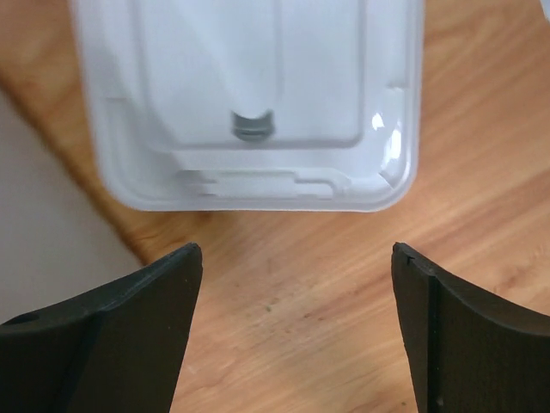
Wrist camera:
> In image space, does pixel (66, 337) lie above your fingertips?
no
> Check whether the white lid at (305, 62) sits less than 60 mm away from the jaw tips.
no
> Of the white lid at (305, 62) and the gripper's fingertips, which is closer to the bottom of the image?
the gripper's fingertips
